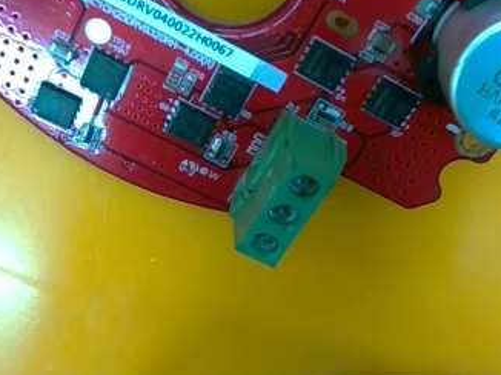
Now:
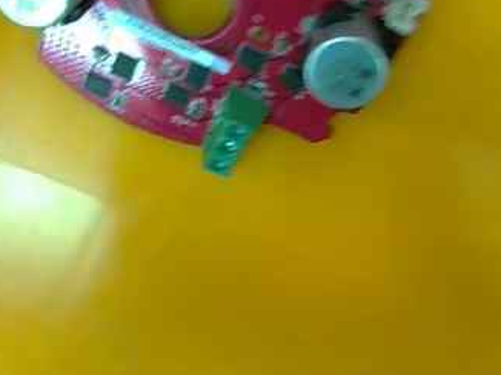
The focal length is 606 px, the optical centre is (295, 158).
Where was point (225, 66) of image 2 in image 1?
[276, 79]
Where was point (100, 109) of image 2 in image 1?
[59, 146]
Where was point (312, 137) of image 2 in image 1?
[407, 201]
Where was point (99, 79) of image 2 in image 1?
[59, 94]
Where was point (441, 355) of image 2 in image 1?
out of view
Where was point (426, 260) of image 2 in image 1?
out of view
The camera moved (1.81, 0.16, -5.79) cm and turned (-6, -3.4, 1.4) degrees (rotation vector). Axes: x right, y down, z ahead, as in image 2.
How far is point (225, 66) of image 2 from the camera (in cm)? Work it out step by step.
In image 1: (276, 79)
Lens distortion: small
With the camera's turn undone = (276, 79) rotated by (6, 3.4, -1.4) degrees = (309, 13)
Disparity in x = 309 - 225 = 84 px
Pixels from centre = 309 - 295 = 14 px
Depth = (focal length * move right - pixels from centre * move ahead) / disparity = (606 * 1.81 - 14 * (-5.79)) / 84 = (1096.86 - (-81.06)) / 84 = 1177.92 / 84 = 14.0 cm
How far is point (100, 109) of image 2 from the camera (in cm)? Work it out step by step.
In image 1: (59, 146)
Lens distortion: small
With the camera's turn undone = (59, 146) rotated by (6, 3.4, -1.4) degrees = (97, 88)
Disparity in y = 88 - 109 = -21 px
Pixels from centre = 88 - 158 = -70 px
Depth = (focal length * move down - pixels from centre * move ahead) / disparity = (606 * 0.16 - (-70) * (-5.79)) / (-21) = (96.96 - 405.3) / (-21) = -308.34 / (-21) = 14.7 cm
